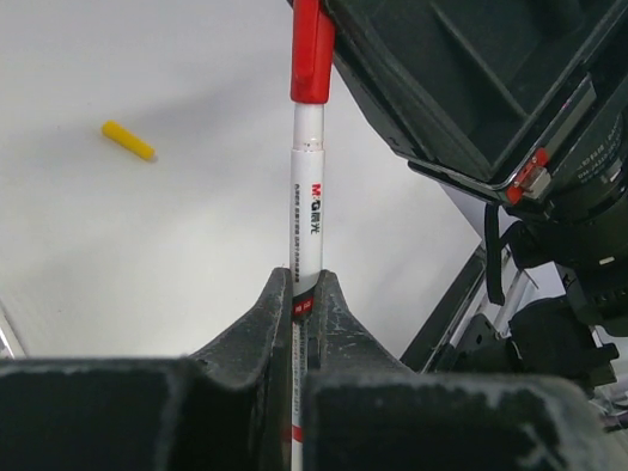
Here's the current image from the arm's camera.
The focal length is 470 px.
Q: What's the extra depth of pixel 363,179 beyond pixel 248,120?
A: approximately 82 millimeters
Q: Relative to the camera, is pixel 184,297 farther off than pixel 134,90?
A: no
Q: Could you estimate how far pixel 213,199 is from the camera?
A: approximately 406 millimeters
Q: Between pixel 213,199 and pixel 391,127, how far is it?
A: approximately 268 millimeters
